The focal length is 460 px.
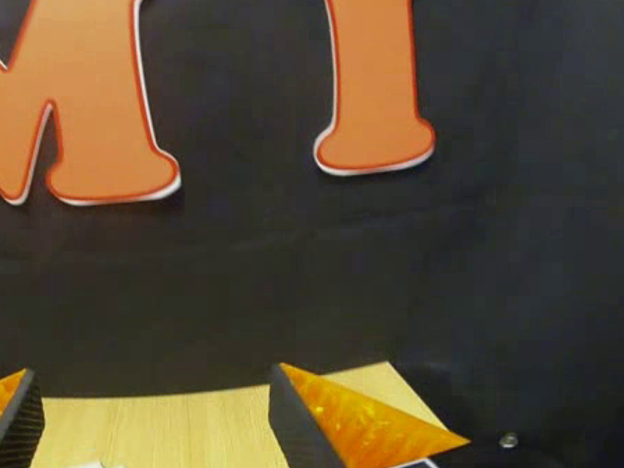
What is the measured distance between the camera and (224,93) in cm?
43.5

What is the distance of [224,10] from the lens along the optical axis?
410 millimetres

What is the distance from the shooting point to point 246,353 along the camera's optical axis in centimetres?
57.7

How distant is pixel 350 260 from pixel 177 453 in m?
0.328

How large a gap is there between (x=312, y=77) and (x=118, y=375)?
19.30 inches

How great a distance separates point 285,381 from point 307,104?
37.8cm

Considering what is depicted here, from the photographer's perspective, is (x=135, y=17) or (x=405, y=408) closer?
(x=135, y=17)

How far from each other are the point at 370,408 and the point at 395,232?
0.432 metres

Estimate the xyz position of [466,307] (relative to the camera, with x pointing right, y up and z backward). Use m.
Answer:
(0.225, -0.112, -0.615)

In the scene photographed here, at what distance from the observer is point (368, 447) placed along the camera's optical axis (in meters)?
0.102

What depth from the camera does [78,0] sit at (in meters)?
0.364

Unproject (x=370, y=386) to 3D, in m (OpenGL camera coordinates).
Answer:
(0.096, -0.232, -0.603)

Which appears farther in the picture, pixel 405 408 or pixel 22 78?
pixel 405 408

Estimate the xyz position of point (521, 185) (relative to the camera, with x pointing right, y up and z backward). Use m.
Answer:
(0.287, 0.065, -0.561)

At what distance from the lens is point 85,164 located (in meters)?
0.430

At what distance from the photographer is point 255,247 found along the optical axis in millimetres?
512

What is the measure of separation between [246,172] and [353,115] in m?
0.133

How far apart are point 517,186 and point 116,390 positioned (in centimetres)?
62.5

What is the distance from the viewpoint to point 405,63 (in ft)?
1.533

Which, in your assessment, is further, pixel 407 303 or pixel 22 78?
pixel 407 303

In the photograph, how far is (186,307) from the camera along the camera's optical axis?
0.530m
